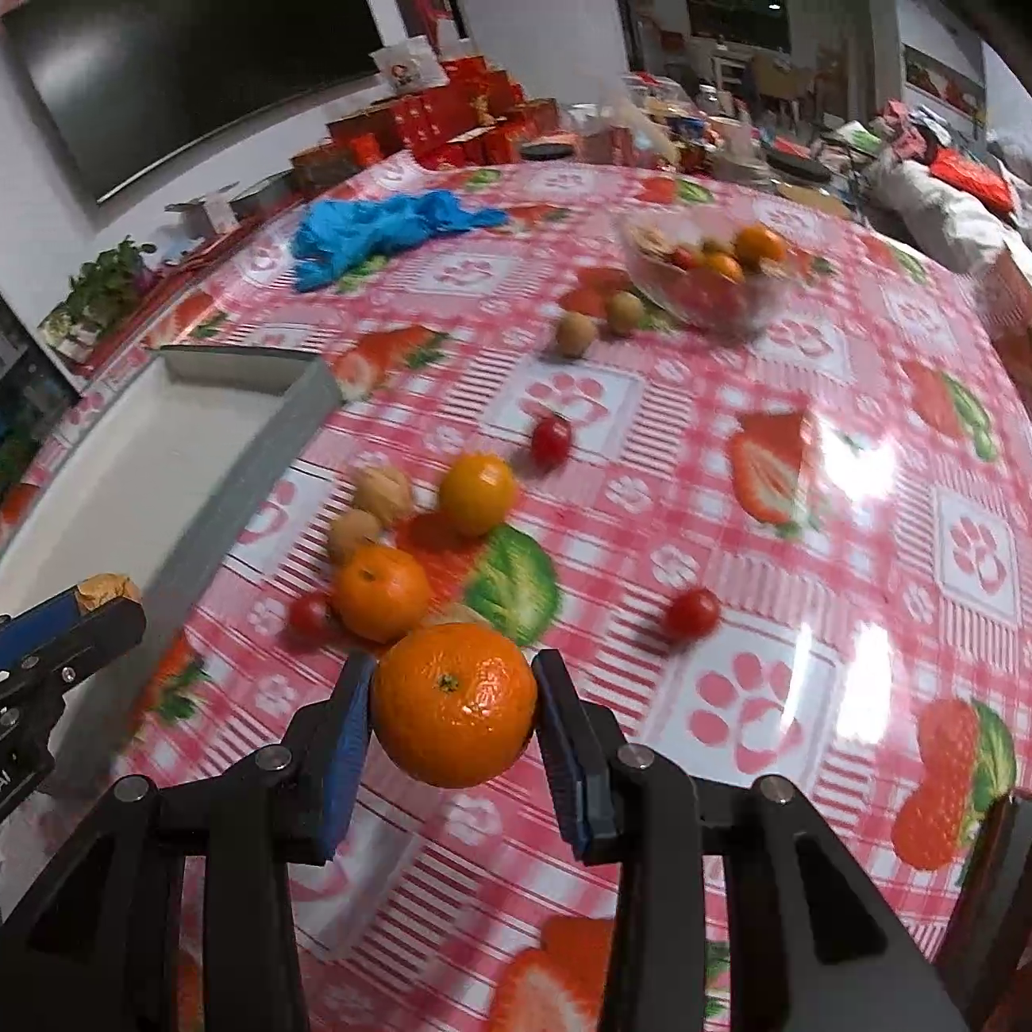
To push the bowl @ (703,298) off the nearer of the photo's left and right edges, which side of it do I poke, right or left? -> left
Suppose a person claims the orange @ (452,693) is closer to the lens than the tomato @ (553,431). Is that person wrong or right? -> right
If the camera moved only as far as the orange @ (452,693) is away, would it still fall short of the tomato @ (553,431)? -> yes
